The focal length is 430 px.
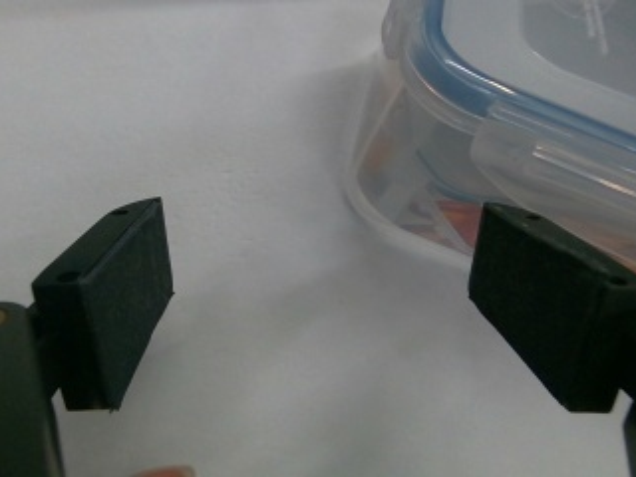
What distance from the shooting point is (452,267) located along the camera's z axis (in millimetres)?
160

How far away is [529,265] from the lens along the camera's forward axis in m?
0.089

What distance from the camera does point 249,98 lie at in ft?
0.550

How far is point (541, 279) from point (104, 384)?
0.082 meters

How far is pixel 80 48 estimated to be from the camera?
0.159m

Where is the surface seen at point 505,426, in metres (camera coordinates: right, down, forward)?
(0.058, 0.058, 0.136)

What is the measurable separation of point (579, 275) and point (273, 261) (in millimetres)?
85

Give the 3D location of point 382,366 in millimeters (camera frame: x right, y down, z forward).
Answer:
(19, 39, 133)

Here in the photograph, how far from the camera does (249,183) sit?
0.490ft

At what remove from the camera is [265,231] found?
0.470 feet

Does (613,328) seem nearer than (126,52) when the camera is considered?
Yes

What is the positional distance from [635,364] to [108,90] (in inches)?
6.67

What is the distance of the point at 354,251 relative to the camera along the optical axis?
150 mm

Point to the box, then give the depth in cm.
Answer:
(557, 128), 11.3 cm

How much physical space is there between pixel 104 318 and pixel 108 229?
0.063 ft

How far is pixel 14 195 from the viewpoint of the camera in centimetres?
12.5

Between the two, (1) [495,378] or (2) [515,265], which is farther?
(1) [495,378]

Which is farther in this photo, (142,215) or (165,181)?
(165,181)
